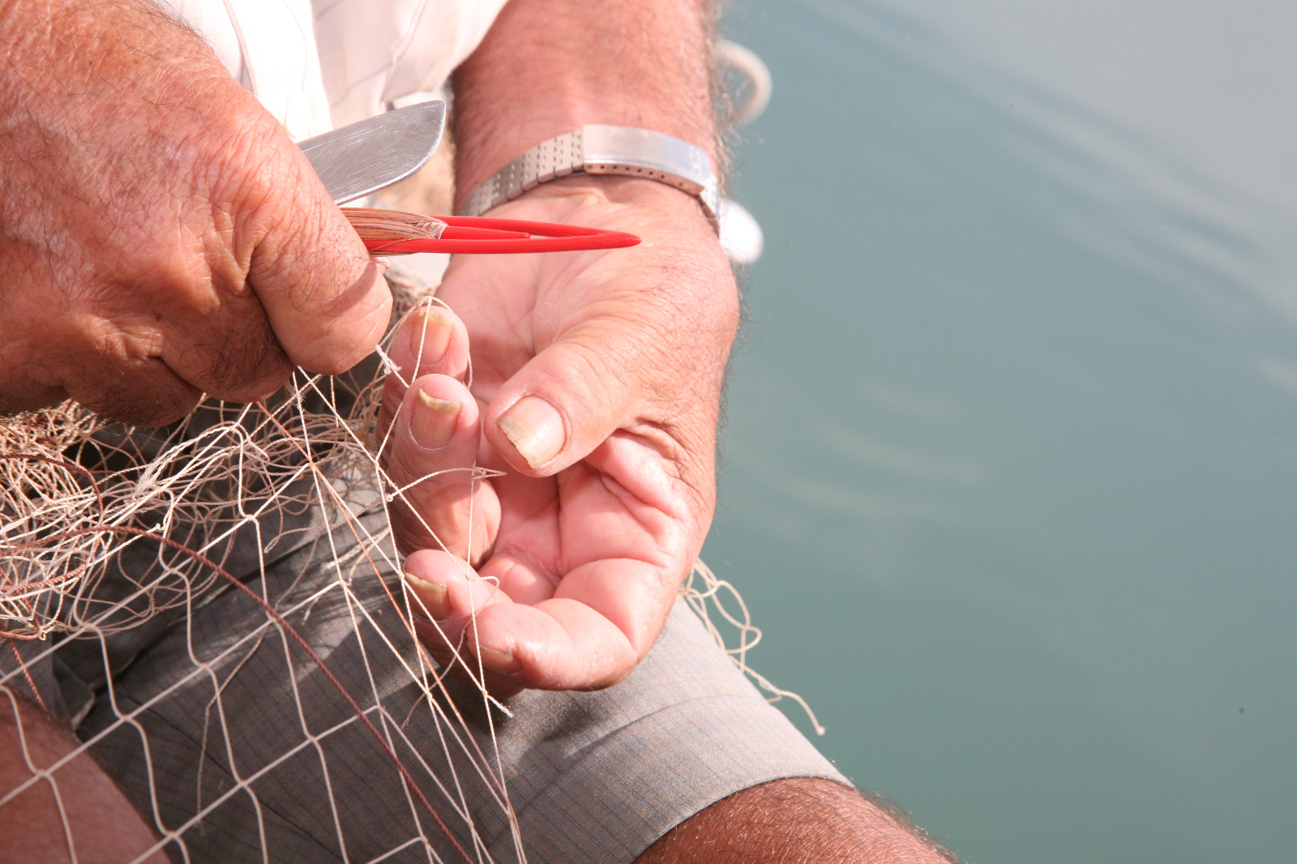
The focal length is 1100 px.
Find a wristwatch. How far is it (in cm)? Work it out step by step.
Location: (603, 160)
Opposite edges: (468, 196), (710, 160)
Span in the image = sqrt((710 - 468)**2 + (196 - 160)**2) = 245 px
Physical span ~ 6.4 cm
Distance = focal length * physical span / span in the image = 1100 * 6.4 / 245 = 28.7 cm
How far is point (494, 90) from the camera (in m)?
0.319
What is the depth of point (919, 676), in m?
0.397
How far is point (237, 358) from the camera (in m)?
0.192
